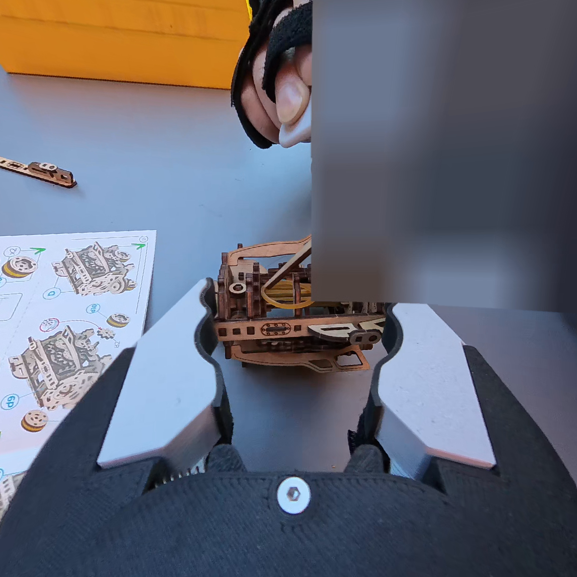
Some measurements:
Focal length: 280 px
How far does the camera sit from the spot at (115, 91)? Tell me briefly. Roughly 35.3 cm.
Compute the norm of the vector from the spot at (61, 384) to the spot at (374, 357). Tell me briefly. About 18.9 cm, straight-line.
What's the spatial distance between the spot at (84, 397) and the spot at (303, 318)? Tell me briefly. approx 8.3 cm
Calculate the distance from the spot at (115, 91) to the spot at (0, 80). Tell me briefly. Looks like 11.7 cm.
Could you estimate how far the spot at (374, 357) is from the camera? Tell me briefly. Depth: 19.0 cm.
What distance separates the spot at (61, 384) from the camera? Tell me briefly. Somewhere near 16.1 cm.
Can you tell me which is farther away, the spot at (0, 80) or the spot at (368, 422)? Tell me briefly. The spot at (0, 80).
